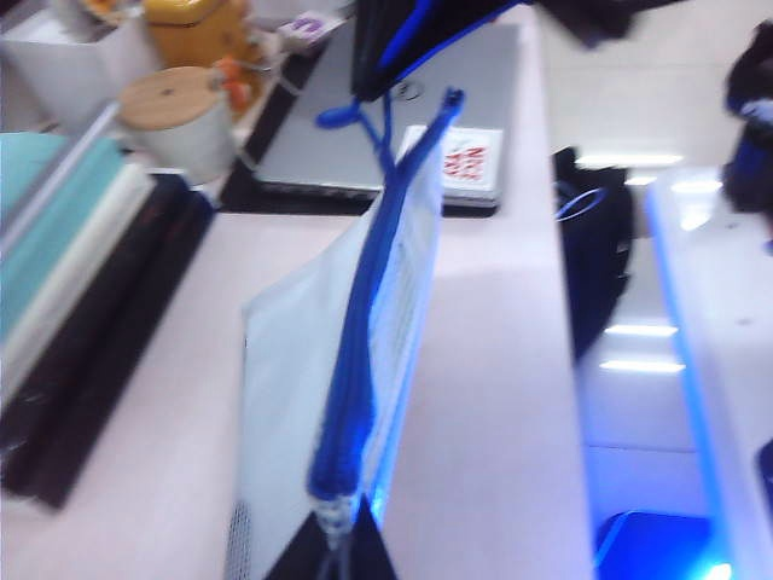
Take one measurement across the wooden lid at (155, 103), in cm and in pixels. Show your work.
Physical size: about 8.8 cm
Opposite edges: (119, 116), (211, 83)
Size in pixels = sqrt((211 - 119)^2 + (116 - 83)^2) = 98 px
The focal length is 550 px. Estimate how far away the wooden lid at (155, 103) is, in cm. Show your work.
Depth = focal length * physical size / size in pixels = 550 * 8.8 / 98 = 49.4 cm
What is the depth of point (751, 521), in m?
0.302
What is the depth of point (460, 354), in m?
0.389
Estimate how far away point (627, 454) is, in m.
1.023
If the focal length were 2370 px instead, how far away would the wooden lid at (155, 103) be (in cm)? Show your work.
Depth = focal length * physical size / size in pixels = 2370 * 8.8 / 98 = 212.8 cm
